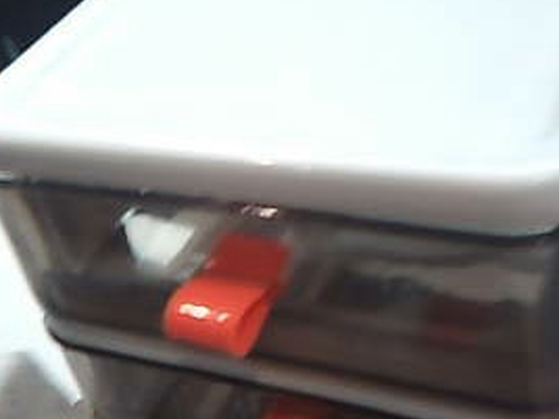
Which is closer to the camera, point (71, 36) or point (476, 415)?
point (476, 415)

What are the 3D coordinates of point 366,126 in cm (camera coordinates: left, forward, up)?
(-1.5, 16.2, 1.4)

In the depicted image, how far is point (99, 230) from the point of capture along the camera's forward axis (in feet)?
0.615

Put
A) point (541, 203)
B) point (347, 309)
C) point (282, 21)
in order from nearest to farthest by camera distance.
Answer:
1. point (541, 203)
2. point (347, 309)
3. point (282, 21)

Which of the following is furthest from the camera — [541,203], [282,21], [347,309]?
[282,21]

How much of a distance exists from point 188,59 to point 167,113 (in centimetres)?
2.1

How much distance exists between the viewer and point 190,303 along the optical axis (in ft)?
0.568

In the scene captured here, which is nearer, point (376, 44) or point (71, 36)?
point (376, 44)

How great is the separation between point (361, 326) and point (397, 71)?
4.7 cm

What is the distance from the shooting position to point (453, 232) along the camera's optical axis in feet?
0.507

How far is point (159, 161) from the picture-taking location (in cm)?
17.1

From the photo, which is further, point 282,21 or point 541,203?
point 282,21

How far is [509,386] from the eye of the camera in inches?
6.78

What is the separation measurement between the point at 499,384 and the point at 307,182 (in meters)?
0.050

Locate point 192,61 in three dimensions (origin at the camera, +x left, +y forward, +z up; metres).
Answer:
(0.018, 0.193, 0.030)

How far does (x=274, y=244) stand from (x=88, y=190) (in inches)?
1.53

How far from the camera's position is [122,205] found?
7.11 inches

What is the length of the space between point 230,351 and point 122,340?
0.150ft

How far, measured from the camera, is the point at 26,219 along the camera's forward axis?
0.194 m

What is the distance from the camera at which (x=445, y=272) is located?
0.526ft

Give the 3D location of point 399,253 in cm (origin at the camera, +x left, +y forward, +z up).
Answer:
(-2.0, 16.2, -0.7)

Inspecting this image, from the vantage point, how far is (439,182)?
151 millimetres
